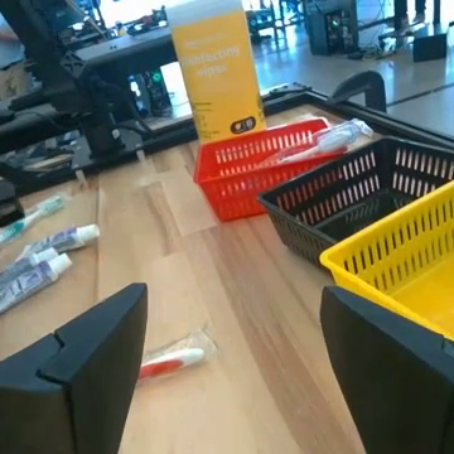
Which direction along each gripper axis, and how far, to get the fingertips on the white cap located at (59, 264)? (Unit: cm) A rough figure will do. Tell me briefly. Go 16 centimetres left, 13 centimetres down and 29 centimetres forward.
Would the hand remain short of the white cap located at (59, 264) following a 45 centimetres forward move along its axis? no
